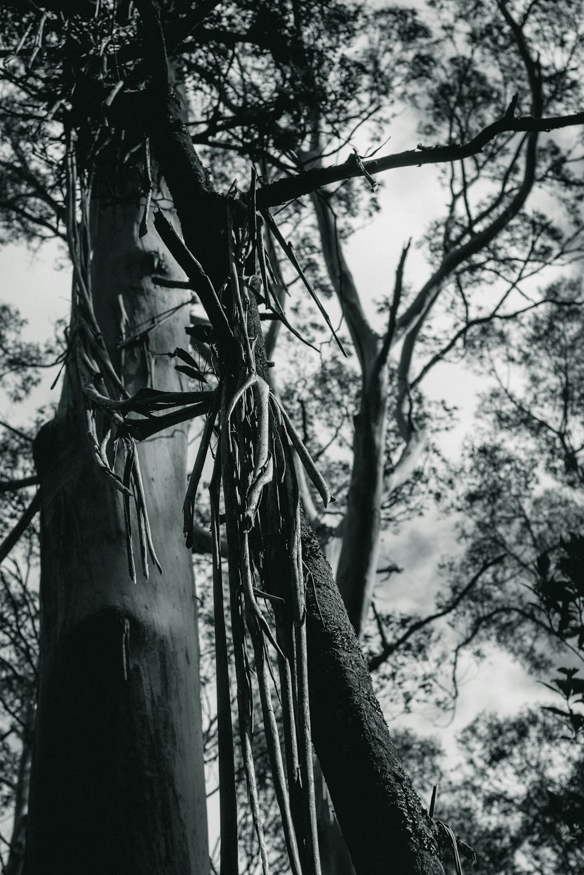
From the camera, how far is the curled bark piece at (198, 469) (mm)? 4656 millimetres
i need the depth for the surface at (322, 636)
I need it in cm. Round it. 455 centimetres
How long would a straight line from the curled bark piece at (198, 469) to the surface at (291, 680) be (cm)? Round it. 90 centimetres
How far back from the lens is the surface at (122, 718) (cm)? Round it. 585 centimetres
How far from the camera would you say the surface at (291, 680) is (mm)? 4419 millimetres
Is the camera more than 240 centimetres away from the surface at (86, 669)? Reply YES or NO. YES
